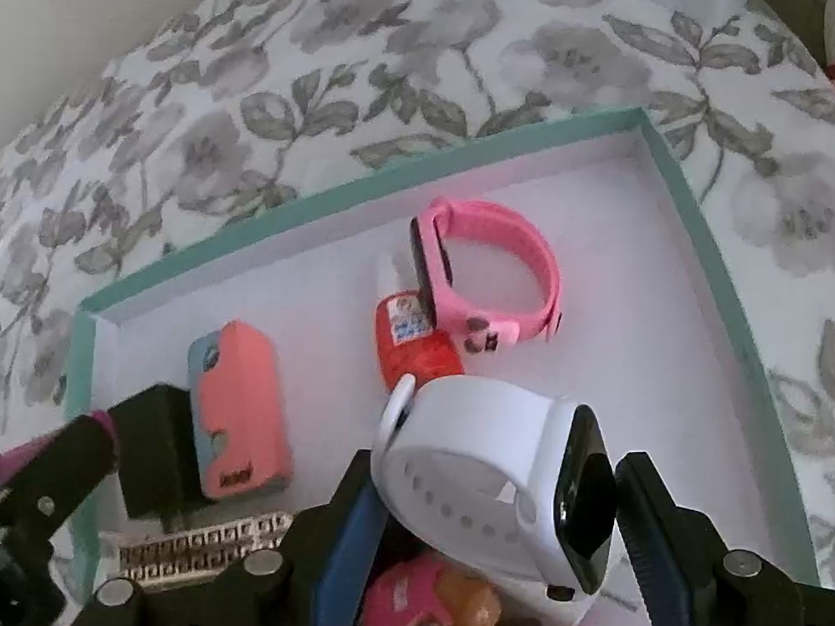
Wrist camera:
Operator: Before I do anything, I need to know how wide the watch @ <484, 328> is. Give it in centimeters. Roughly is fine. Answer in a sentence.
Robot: The breadth of the watch @ <484, 328> is about 5 centimeters.
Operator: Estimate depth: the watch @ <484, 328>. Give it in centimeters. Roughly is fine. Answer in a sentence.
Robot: The distance from the camera to the watch @ <484, 328> comes out to 17 centimeters.
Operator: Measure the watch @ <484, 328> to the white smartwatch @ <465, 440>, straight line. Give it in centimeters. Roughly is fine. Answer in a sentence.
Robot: The white smartwatch @ <465, 440> lies at a distance from the watch @ <484, 328> of about 8 centimeters.
